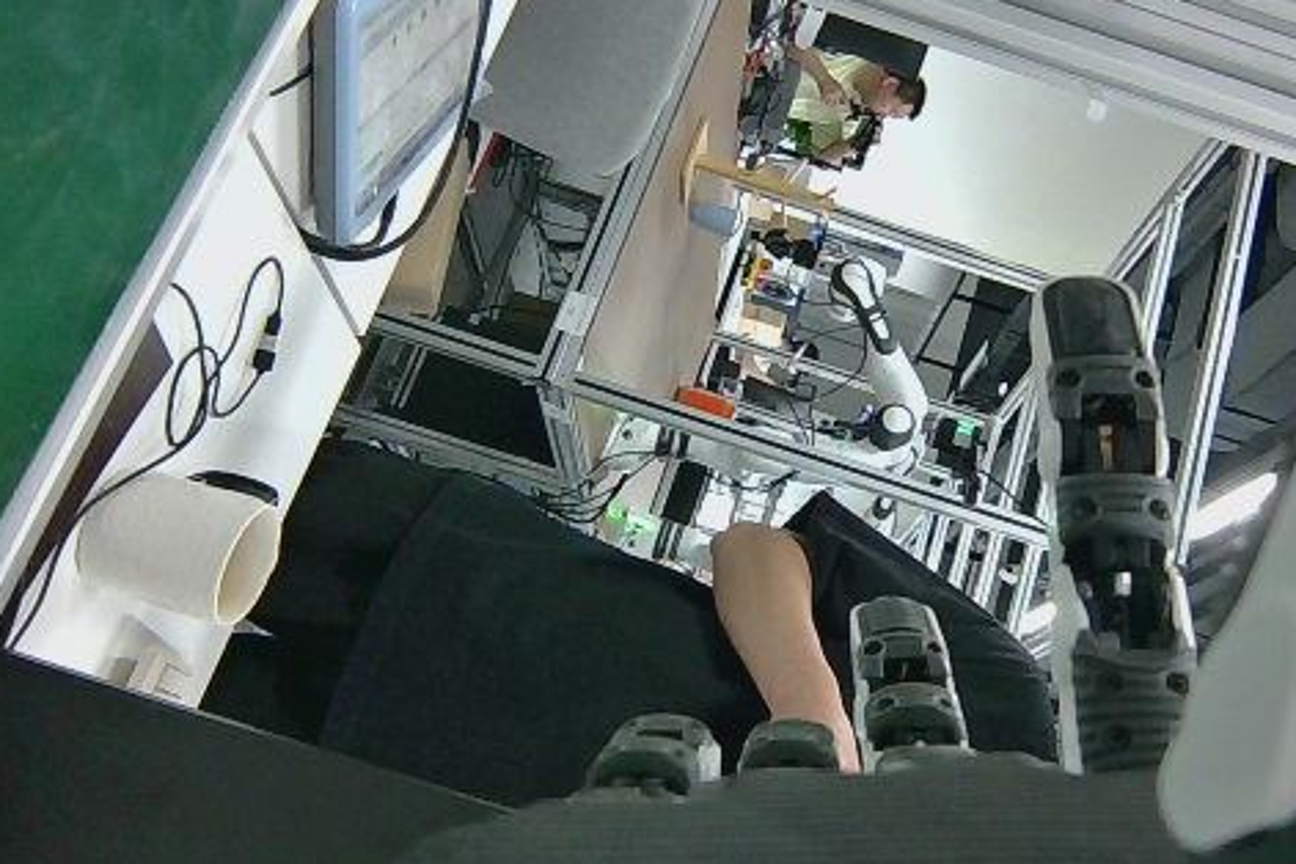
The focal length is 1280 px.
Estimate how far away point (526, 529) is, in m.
1.189
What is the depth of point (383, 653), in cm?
107.3
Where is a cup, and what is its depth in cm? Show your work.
Position in the image: (191, 546)
Edge pixels: (162, 605), (193, 480)
Size in the image = sqrt((193 - 162)**2 + (605 - 480)**2) = 129 px
Physical size ~ 8.5 cm
Depth = focal length * physical size / size in the image = 1280 * 8.5 / 129 = 84.3 cm
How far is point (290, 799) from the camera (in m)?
0.542
